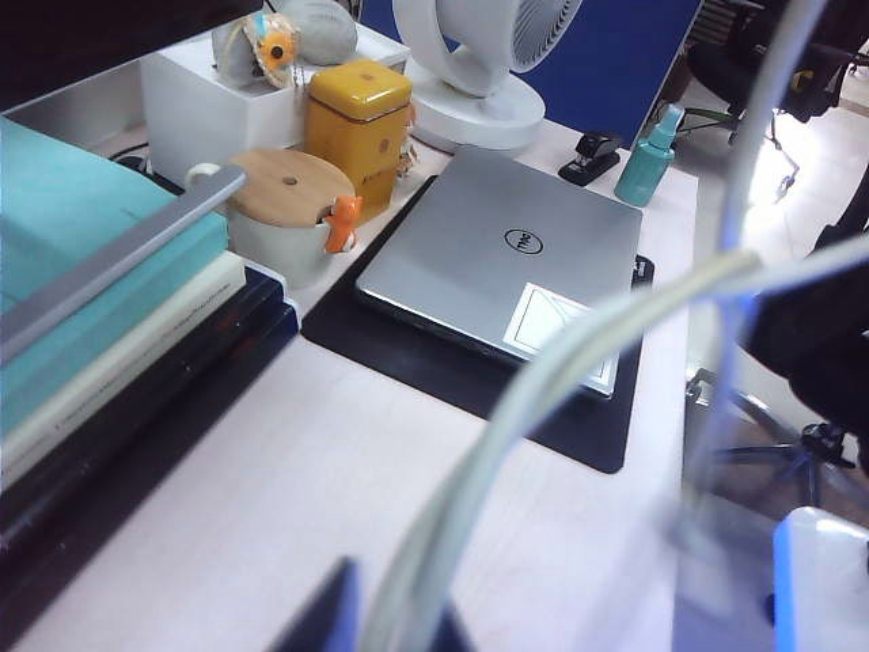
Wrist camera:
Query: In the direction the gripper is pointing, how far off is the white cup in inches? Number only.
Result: 15.0
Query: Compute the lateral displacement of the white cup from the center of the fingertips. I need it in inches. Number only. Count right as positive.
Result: -4.4
